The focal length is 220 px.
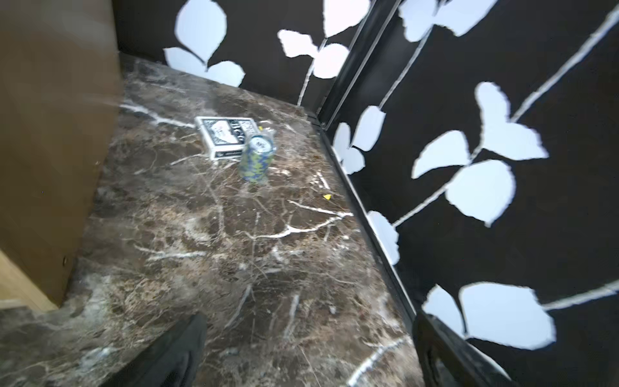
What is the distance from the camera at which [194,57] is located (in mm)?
412

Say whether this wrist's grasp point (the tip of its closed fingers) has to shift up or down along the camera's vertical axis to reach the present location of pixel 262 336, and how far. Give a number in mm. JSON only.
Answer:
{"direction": "down", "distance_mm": 69}

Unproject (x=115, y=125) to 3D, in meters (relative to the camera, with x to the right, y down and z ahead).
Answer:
(-0.235, -0.082, 0.267)

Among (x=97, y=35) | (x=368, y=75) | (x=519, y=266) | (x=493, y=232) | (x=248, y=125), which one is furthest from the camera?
(x=368, y=75)

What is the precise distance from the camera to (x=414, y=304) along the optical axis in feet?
0.980

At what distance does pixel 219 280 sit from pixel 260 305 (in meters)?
0.047

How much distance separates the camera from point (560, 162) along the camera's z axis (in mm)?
230

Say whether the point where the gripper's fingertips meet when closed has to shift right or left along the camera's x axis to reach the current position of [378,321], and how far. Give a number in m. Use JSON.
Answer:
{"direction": "right", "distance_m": 0.086}

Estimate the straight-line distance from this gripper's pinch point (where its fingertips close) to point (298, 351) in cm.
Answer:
13.9

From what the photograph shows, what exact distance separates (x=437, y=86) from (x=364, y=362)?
1.229 ft

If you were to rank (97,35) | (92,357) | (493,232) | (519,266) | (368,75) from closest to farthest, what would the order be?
(92,357) < (97,35) < (519,266) < (493,232) < (368,75)

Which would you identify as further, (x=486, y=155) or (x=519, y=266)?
(x=486, y=155)

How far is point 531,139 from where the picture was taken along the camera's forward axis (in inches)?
9.82

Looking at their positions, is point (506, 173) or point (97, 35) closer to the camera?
point (97, 35)

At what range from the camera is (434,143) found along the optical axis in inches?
13.58

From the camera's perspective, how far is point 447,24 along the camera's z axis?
0.331 metres

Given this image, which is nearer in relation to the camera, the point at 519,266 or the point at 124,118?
the point at 519,266

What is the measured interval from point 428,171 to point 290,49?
1.152 feet

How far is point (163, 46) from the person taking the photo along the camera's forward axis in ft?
1.265

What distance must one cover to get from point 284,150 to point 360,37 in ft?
0.978

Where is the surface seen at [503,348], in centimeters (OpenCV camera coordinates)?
(24.3, 17.4, 26.6)

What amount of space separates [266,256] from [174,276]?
9.2cm

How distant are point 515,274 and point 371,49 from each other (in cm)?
44.4

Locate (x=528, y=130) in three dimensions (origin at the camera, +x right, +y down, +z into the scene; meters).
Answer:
(0.259, -0.073, 0.252)

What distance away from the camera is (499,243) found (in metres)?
0.273

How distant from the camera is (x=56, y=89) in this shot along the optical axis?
13.9 centimetres

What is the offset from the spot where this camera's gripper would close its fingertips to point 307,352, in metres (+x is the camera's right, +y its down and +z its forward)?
(0.000, 0.087, 0.113)
